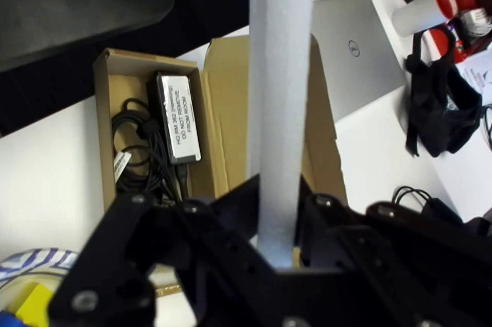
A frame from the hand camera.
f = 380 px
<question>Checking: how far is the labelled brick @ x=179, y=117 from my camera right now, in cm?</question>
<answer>44.6 cm</answer>
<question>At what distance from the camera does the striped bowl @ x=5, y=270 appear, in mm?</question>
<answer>310 mm</answer>
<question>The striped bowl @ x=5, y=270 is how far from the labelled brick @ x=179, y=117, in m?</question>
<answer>0.236 m</answer>
